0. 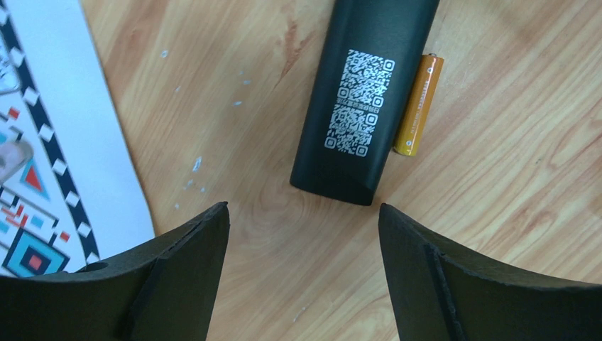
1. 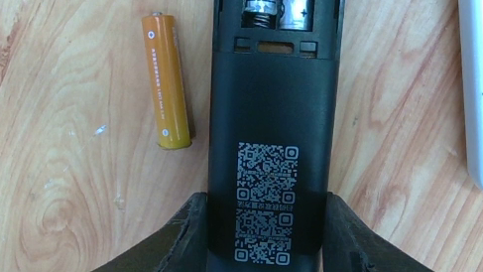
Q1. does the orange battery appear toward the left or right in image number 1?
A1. Left.

